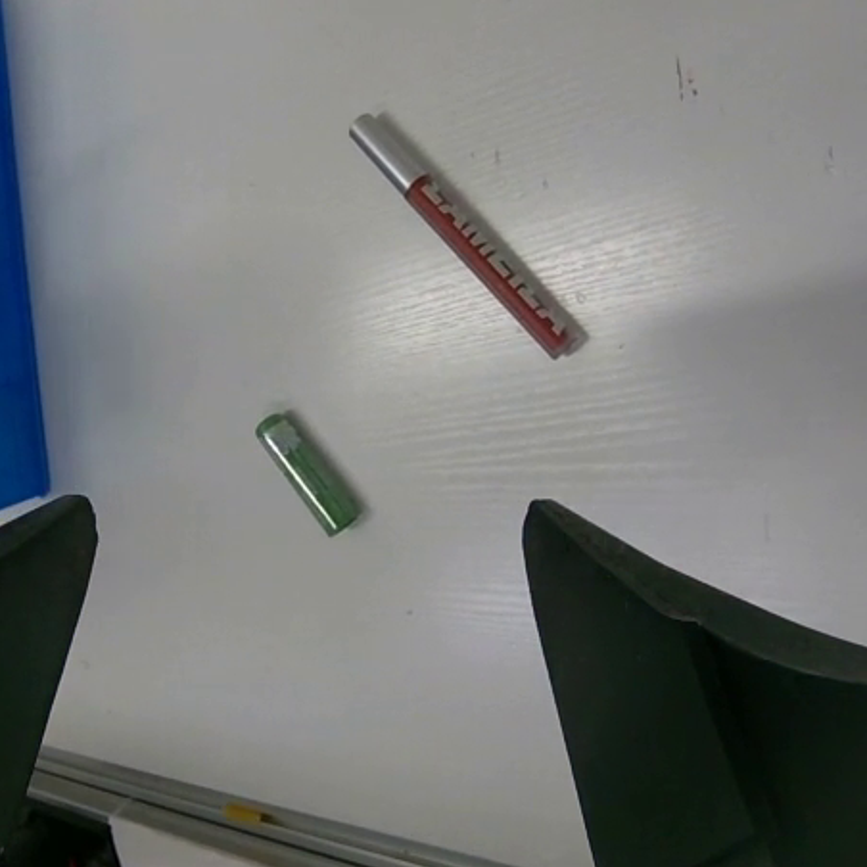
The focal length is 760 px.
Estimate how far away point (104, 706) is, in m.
0.568
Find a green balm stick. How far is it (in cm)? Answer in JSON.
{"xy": [321, 488], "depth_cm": 37.6}
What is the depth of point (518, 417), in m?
0.319
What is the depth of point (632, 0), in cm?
26.0
